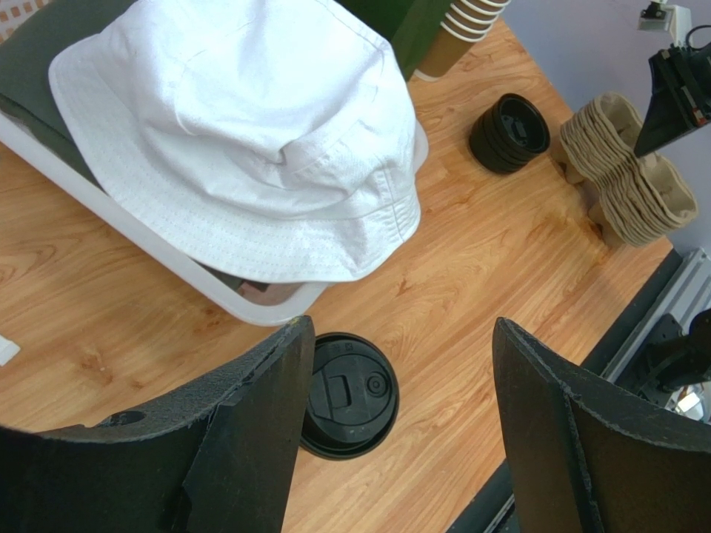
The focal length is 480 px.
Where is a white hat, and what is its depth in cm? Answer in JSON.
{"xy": [235, 102], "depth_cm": 29.4}
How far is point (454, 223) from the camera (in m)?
0.587
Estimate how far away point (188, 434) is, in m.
0.065
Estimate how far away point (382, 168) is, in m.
0.318
